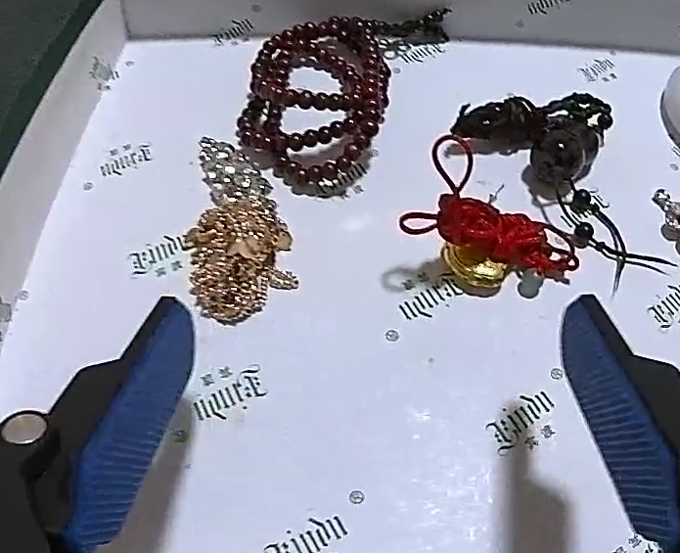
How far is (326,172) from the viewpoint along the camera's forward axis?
17.9cm

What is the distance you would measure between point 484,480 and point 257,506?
0.171ft

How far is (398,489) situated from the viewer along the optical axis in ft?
0.439

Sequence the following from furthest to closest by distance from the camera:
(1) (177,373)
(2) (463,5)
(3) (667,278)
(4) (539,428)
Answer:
(2) (463,5)
(3) (667,278)
(4) (539,428)
(1) (177,373)

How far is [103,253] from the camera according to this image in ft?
0.559

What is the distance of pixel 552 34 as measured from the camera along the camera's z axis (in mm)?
219

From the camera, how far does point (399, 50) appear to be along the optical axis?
221 millimetres

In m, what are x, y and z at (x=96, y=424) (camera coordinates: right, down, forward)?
(-0.035, 0.023, 0.082)

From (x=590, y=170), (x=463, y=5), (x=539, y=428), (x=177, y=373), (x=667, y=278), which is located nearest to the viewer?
(x=177, y=373)

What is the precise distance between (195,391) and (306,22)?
141mm

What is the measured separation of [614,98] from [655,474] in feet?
0.564

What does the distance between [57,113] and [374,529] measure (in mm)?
157

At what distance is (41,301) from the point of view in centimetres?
16.1

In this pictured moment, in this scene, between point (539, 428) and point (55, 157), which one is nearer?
point (539, 428)

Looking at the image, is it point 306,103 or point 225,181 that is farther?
point 306,103

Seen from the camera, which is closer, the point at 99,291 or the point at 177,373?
the point at 177,373

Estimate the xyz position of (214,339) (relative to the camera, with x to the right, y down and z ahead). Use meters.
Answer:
(-0.033, 0.017, 0.156)

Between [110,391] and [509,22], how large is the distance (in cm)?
20.2

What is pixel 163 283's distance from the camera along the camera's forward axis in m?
0.165

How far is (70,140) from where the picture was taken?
0.624 ft

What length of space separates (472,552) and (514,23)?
0.191 metres

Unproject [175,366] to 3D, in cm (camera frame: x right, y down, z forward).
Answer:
(-3.1, 1.8, 11.1)

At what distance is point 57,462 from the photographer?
75 millimetres
